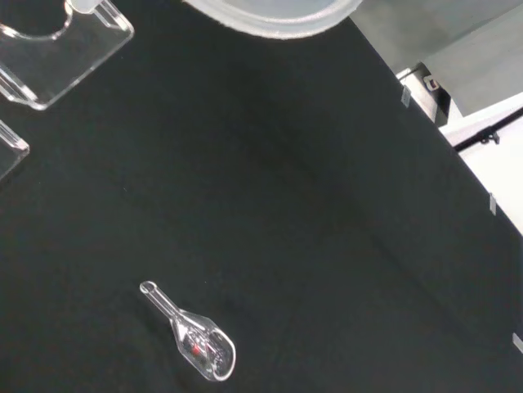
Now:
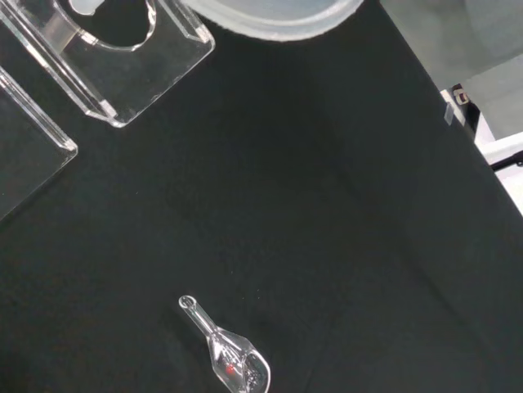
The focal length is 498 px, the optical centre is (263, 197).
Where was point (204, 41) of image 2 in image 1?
[123, 29]
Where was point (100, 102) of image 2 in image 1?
[21, 88]
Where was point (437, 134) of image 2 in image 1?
[396, 118]
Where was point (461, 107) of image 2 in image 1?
[432, 93]
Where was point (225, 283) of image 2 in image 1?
[187, 268]
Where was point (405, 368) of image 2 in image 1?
[373, 340]
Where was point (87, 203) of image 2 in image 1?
[42, 198]
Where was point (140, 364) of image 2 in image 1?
[103, 348]
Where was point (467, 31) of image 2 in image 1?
[419, 17]
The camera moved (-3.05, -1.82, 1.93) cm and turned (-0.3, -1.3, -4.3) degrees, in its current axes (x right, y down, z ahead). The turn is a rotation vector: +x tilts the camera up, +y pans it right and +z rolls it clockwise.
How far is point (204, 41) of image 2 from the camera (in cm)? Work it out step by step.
Match in image 1: (123, 29)
Lens distortion: small
With the camera's turn undone = (123, 29) rotated by (0.3, 1.3, 4.3) degrees = (148, 18)
Disparity in x = 148 - 204 = -56 px
Pixels from centre = 148 - 263 = -115 px
Depth = (focal length × move right - pixels from centre × move ahead) / disparity = (498 × (-3.05) - (-115) × 1.93) / (-56) = (-1518.9 - (-221.95)) / (-56) = -1296.95 / (-56) = 23.2 cm
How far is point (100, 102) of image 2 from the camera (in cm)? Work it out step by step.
Match in image 1: (21, 88)
Lens distortion: small
With the camera's turn undone = (21, 88) rotated by (0.3, 1.3, 4.3) degrees = (43, 69)
Disparity in x = 43 - 100 = -57 px
Pixels from centre = 43 - 263 = -220 px
Depth = (focal length × move right - pixels from centre × move ahead) / disparity = (498 × (-3.05) - (-220) × 1.93) / (-57) = (-1518.9 - (-424.6)) / (-57) = -1094.3 / (-57) = 19.2 cm
